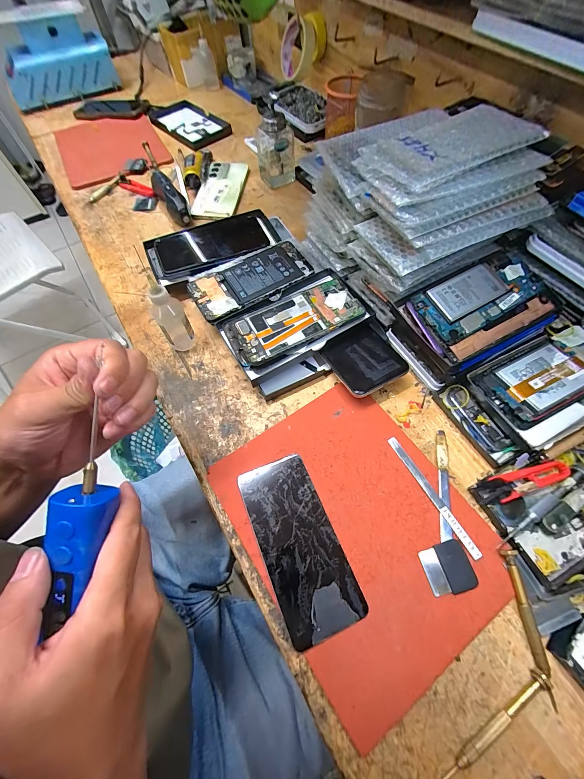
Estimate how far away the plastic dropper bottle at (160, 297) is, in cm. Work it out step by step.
Edge pixels: (134, 247), (194, 344)
Actual size parallel to the image plane: about 13.1 cm
Size in pixels = sqrt((194 - 134)^2 + (344 - 247)^2) = 114 px
Focal length: about 300 px
Distance = focal length * actual size / size in pixels = 300 * 13.1 / 114 = 34.5 cm
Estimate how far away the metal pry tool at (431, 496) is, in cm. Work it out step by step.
Edge pixels: (389, 438), (479, 560)
Actual size parallel to the image plane: about 15.2 cm
Size in pixels = sqrt((479 - 389)^2 + (560 - 438)^2) = 152 px
Distance = focal length * actual size / size in pixels = 300 * 15.2 / 152 = 30.0 cm
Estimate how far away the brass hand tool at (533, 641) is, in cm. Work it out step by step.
Edge pixels: (501, 548), (521, 710)
Actual size parallel to the image plane: about 13.6 cm
Size in pixels = sqrt((521 - 501)^2 + (710 - 548)^2) = 163 px
Distance = focal length * actual size / size in pixels = 300 * 13.6 / 163 = 25.0 cm
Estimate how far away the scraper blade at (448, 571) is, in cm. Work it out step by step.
Edge pixels: (437, 544), (459, 594)
Actual size parallel to the image plane: about 5.0 cm
Size in pixels = sqrt((459 - 437)^2 + (594 - 544)^2) = 55 px
Distance = focal length * actual size / size in pixels = 300 * 5.0 / 55 = 27.3 cm
